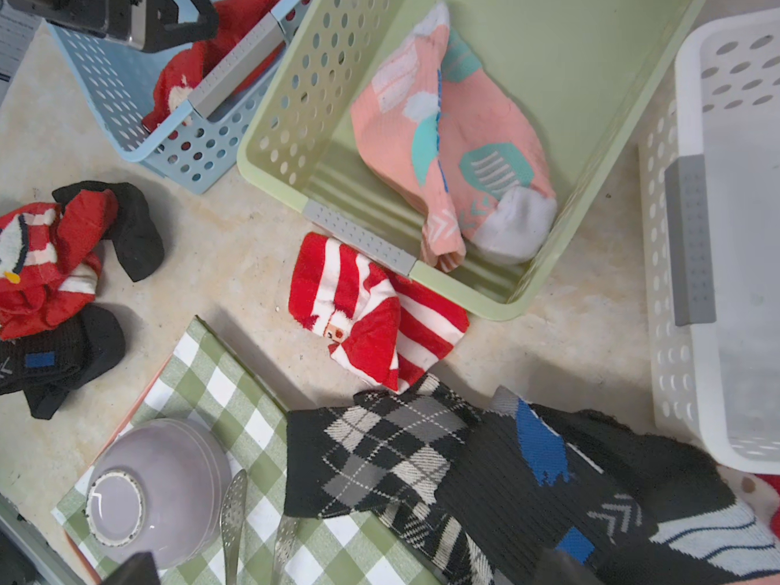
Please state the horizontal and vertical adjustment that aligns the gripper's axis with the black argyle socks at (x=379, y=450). 1.8 centimeters right and 9.2 centimeters down
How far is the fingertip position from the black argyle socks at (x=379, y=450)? 16.8 centimeters
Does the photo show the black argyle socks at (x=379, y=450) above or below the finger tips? above
